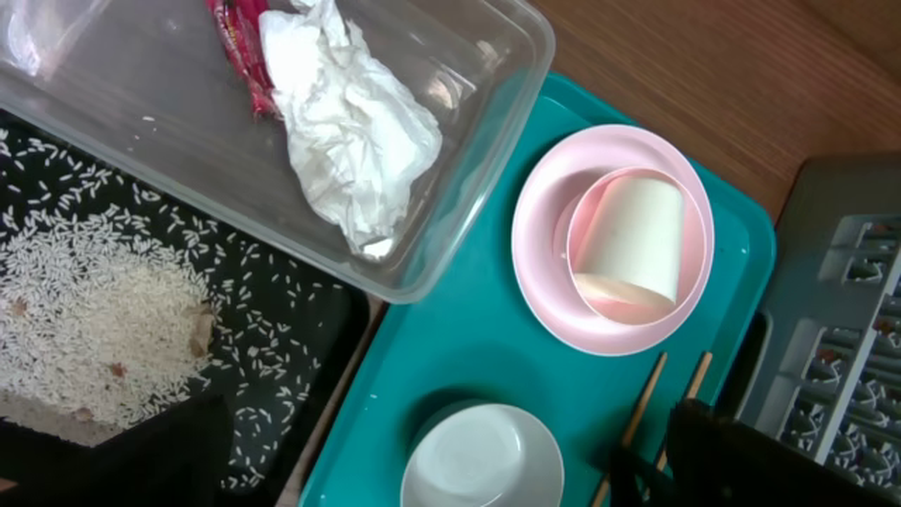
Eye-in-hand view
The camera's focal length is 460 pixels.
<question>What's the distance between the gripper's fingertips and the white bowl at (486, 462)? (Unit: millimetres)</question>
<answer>about 304 mm</answer>
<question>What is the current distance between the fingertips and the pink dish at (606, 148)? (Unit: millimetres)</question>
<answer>about 333 mm</answer>
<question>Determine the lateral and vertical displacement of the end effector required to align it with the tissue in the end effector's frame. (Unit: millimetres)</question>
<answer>left 57 mm and up 12 mm</answer>
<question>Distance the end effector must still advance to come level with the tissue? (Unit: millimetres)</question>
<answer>about 230 mm</answer>
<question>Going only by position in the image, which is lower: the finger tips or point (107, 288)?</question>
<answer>the finger tips</answer>
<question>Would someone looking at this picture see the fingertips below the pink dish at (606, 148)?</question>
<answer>yes</answer>
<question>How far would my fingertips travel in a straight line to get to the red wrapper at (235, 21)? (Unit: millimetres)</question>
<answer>about 282 mm</answer>
